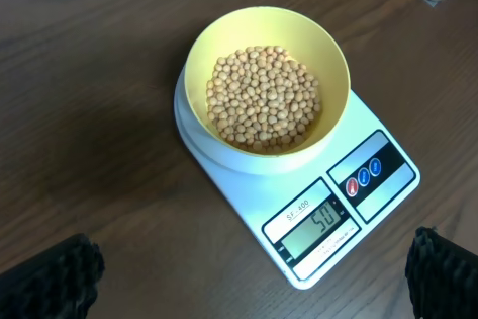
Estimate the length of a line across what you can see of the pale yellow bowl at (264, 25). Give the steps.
Real span ~ 11.9 cm
Edges: (189, 56), (345, 108)
Span in pixels = sqrt((345 - 189)**2 + (108 - 56)**2) = 164 px
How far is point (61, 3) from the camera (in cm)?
33.6
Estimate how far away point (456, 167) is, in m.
0.317
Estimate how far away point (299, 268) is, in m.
0.258
